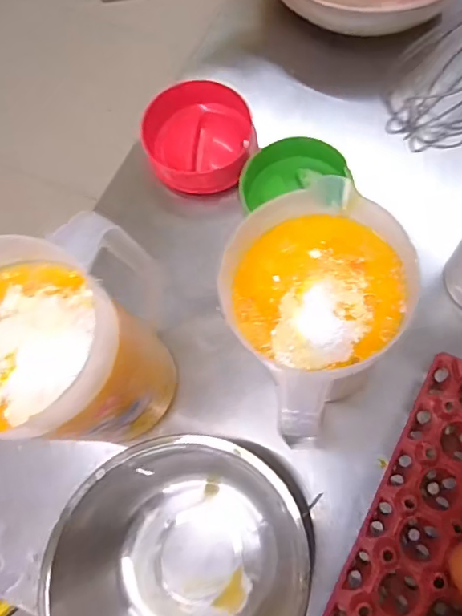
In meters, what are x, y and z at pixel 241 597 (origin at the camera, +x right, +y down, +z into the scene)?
(0.014, 0.266, 0.484)

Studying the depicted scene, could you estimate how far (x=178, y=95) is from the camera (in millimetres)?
603

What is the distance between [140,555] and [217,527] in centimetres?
7.5

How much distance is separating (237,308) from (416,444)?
0.230 metres

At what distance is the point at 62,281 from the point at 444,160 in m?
0.460

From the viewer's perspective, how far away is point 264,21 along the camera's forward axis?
66.7 cm

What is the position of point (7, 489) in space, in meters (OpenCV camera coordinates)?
(-0.209, 0.176, 0.558)

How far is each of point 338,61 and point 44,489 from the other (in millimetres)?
603

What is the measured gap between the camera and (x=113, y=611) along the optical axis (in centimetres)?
47.5

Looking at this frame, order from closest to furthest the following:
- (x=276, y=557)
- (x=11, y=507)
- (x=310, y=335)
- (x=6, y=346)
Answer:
1. (x=310, y=335)
2. (x=6, y=346)
3. (x=276, y=557)
4. (x=11, y=507)

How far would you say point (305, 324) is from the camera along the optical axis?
0.361 m

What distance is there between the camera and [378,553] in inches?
17.16

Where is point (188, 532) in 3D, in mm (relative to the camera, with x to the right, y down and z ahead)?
(-35, 216, 517)

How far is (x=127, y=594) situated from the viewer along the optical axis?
0.499 meters

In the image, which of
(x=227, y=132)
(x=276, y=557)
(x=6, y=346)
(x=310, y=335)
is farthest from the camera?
(x=227, y=132)

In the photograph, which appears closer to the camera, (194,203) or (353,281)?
(353,281)

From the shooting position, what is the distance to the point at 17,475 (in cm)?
56.0

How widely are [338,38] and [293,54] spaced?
6.7 centimetres

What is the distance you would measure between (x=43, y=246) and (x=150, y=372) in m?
0.154

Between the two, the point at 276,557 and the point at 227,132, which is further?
the point at 227,132

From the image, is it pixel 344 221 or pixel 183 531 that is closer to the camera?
pixel 344 221

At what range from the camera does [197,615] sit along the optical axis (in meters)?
0.490

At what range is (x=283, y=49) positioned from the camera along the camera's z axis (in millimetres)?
677
